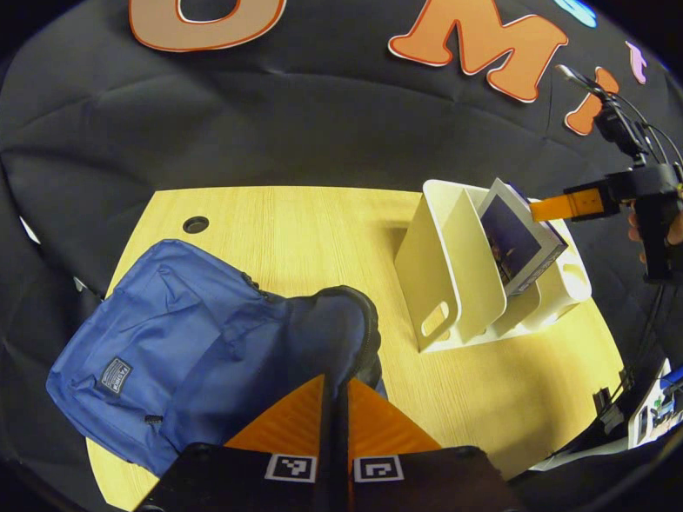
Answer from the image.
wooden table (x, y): <312, 236>
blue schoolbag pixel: <164, 358>
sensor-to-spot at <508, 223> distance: 39.2 centimetres
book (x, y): <517, 241>
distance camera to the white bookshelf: 38.5 centimetres
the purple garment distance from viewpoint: Not in frame
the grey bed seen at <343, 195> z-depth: Grey bed not visible
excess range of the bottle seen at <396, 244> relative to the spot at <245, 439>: Bottle not found
